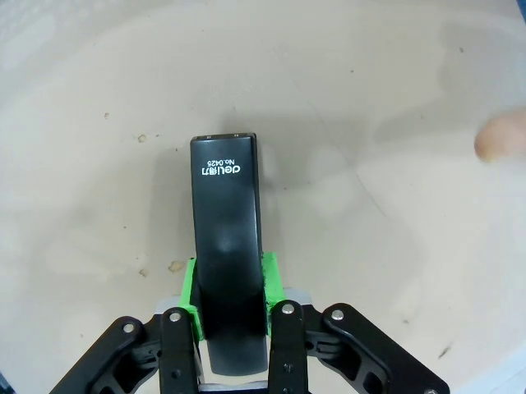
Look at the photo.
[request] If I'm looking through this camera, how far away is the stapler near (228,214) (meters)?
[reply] 0.126 m
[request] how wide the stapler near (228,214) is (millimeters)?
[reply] 29 mm
